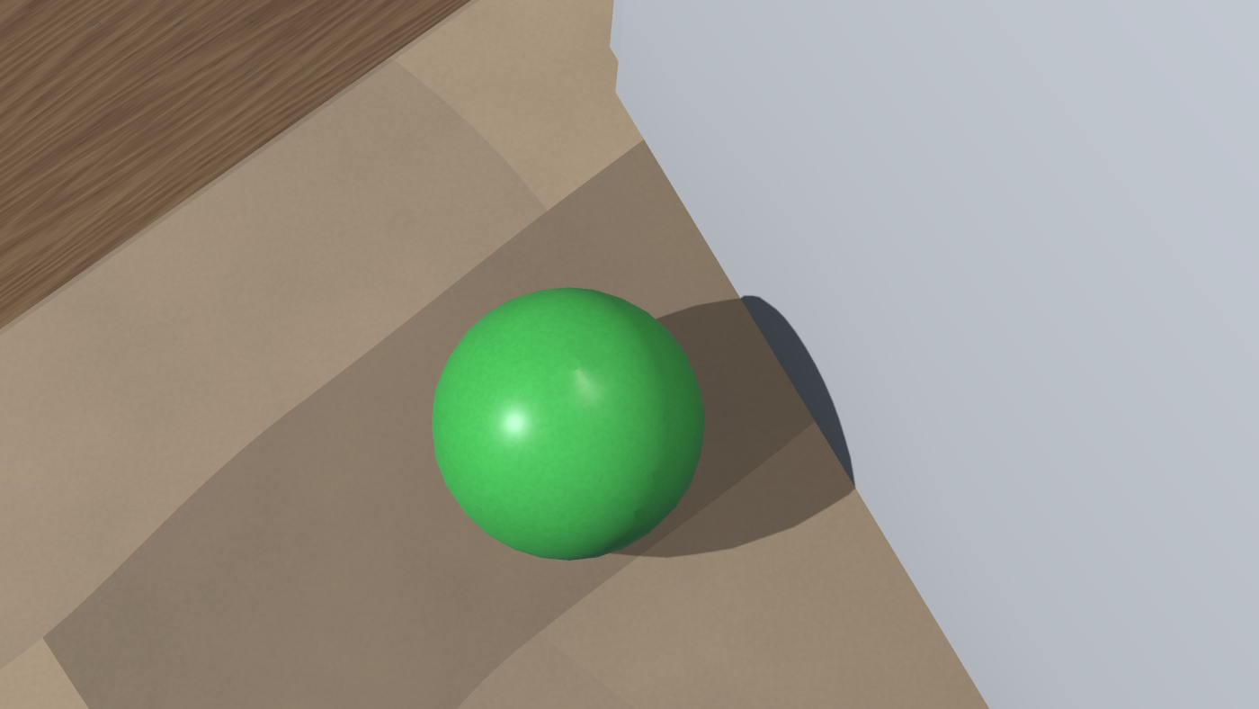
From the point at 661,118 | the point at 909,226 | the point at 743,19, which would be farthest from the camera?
the point at 661,118

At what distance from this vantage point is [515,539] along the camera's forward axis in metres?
0.406

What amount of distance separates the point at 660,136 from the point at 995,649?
108 mm

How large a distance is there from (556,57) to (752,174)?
6.5 centimetres

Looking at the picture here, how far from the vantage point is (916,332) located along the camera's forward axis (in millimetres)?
382

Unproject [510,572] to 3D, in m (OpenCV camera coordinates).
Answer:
(-0.019, 0.035, 0.427)

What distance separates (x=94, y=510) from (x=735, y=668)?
0.106 metres

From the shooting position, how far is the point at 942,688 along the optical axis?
1.385 ft

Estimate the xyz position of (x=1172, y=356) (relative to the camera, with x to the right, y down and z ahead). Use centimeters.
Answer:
(6.4, 0.0, 31.0)

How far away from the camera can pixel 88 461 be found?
43.1cm

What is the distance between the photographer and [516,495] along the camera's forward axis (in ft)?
1.306

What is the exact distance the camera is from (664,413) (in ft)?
1.312

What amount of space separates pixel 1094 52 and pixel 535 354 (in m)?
0.125

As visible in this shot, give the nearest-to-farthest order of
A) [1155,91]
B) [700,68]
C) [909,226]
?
[1155,91], [909,226], [700,68]

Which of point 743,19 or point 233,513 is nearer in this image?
point 743,19

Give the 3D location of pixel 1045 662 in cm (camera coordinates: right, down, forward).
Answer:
(6.1, 4.5, 39.0)

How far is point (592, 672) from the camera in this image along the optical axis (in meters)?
0.420

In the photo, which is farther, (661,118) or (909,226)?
(661,118)

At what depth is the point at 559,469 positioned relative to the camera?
39.5 centimetres

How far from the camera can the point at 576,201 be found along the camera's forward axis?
458 mm

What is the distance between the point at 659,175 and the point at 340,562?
90 mm

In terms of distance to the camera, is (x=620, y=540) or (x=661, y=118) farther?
(x=661, y=118)

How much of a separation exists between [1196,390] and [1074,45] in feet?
0.141
